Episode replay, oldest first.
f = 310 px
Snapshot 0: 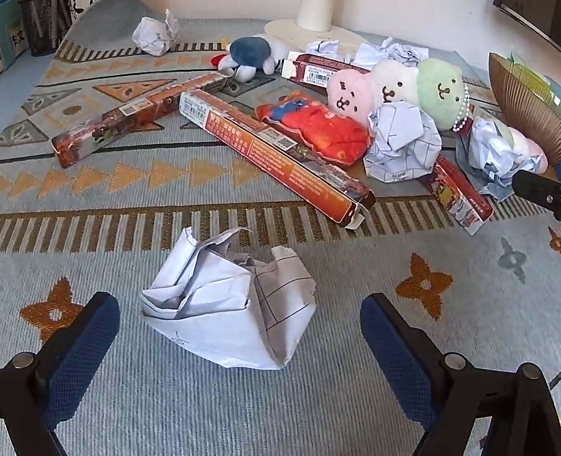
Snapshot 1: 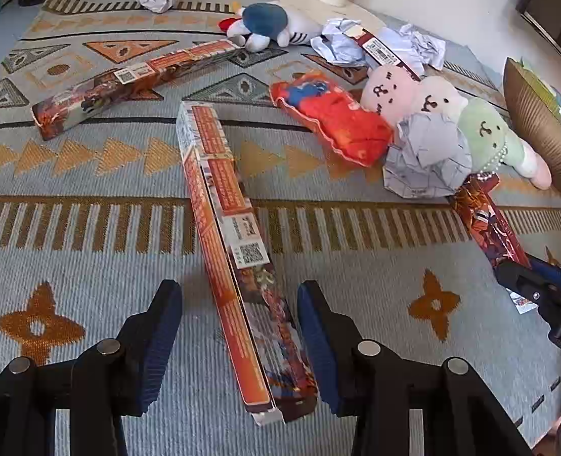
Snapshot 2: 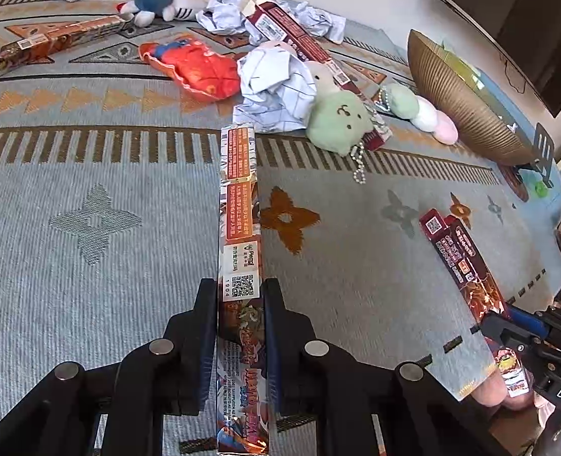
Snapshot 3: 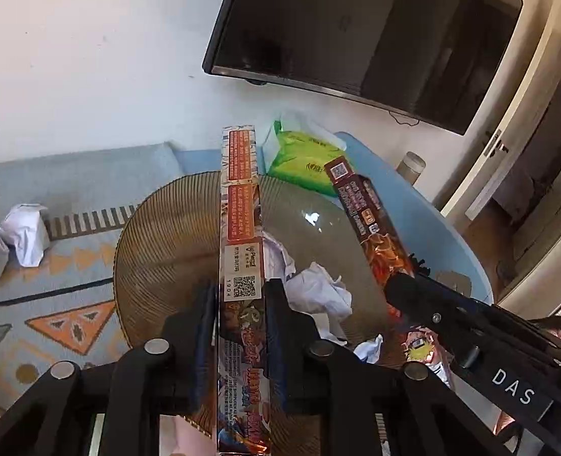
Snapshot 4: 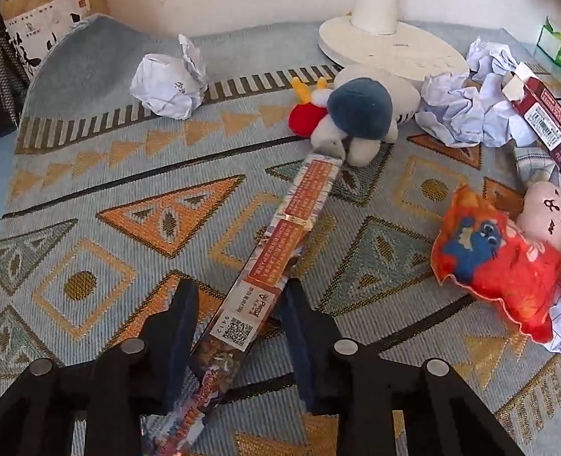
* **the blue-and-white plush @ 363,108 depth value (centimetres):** 15.1
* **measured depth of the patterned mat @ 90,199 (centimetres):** 15.9
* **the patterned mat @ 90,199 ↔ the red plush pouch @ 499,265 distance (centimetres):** 22.0
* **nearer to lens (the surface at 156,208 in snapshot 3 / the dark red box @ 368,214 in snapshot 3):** dark red box @ 368,214 in snapshot 3
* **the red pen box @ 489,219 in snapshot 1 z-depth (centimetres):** 18.6
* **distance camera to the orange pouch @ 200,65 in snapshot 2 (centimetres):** 18.8
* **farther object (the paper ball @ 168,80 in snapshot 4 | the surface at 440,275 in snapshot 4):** paper ball @ 168,80 in snapshot 4
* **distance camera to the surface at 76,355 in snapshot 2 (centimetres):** 9.4
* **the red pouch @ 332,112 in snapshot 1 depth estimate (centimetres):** 18.3
